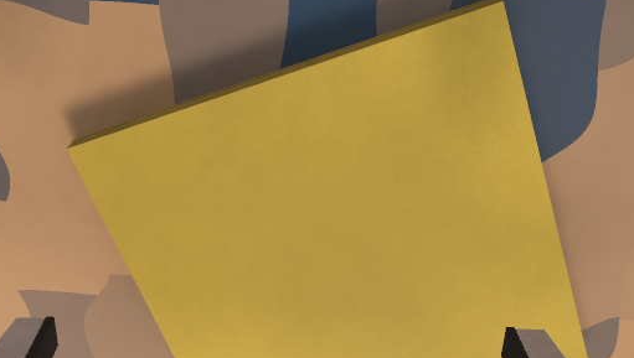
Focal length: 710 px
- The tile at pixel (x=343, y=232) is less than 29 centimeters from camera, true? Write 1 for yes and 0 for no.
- 1
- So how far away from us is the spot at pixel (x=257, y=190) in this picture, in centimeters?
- 13.7 centimeters
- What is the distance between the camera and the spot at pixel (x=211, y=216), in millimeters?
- 139 millimeters
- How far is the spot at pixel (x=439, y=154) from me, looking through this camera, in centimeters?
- 13.4 centimeters
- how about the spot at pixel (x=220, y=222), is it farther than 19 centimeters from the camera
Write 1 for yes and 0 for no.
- 0
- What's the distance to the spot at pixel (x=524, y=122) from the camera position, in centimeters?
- 13.2 centimeters
